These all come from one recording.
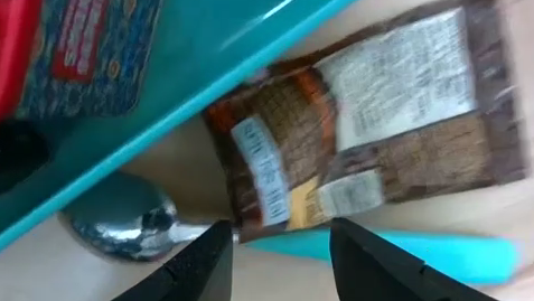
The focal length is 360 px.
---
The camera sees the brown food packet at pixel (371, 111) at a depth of 13.9 centimetres.
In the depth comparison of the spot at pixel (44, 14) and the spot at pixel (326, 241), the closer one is the spot at pixel (44, 14).
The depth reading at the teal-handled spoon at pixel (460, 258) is 14.5 centimetres.
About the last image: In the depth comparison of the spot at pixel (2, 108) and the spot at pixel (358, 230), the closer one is the spot at pixel (2, 108).
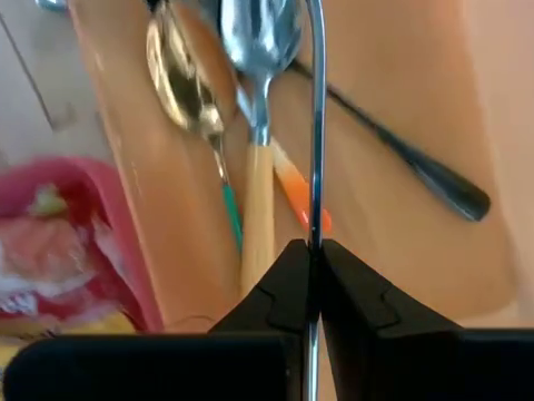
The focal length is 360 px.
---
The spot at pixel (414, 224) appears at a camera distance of 20.3 centimetres.
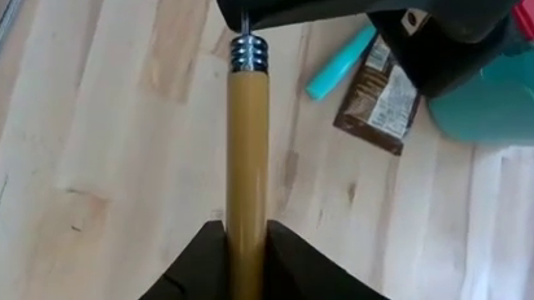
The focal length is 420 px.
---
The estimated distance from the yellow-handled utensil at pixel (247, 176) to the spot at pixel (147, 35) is 29.2 centimetres.
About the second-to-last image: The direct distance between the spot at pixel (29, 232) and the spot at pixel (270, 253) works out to 11.1 centimetres.
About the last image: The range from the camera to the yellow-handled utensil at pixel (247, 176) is 9.2 centimetres.
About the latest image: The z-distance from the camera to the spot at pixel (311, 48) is 41.3 centimetres.
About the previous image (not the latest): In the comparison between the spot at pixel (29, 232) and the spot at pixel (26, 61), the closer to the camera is the spot at pixel (29, 232).
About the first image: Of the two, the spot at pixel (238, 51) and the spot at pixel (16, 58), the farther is the spot at pixel (238, 51).
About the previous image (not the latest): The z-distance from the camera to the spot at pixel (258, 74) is 18.8 centimetres.
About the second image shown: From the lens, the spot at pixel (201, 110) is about 18.7 centimetres away.
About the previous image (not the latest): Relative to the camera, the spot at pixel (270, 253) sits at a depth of 19.6 centimetres.
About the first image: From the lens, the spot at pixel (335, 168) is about 13.7 centimetres away.
